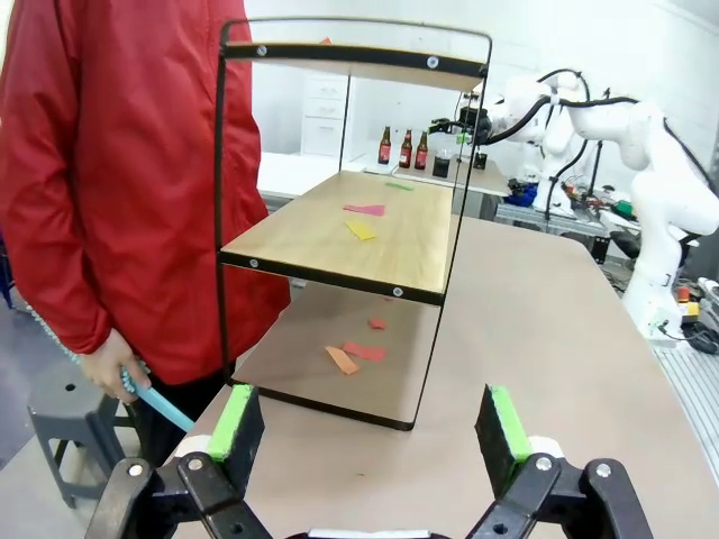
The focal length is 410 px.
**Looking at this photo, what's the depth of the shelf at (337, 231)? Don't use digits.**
Four hundred seventeen millimetres.

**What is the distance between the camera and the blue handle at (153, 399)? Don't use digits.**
Five hundred forty-three millimetres.

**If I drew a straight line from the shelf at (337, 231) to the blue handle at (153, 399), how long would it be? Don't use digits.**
Three hundred ninety-five millimetres.

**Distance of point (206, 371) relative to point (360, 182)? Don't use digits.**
Three hundred eighty-seven millimetres.

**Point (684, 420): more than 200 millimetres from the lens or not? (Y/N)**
Y.

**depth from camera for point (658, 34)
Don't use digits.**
Two thousand six hundred sixty-five millimetres.

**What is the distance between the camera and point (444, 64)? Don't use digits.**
Two hundred forty-nine millimetres.

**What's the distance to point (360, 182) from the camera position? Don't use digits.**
Six hundred nineteen millimetres.

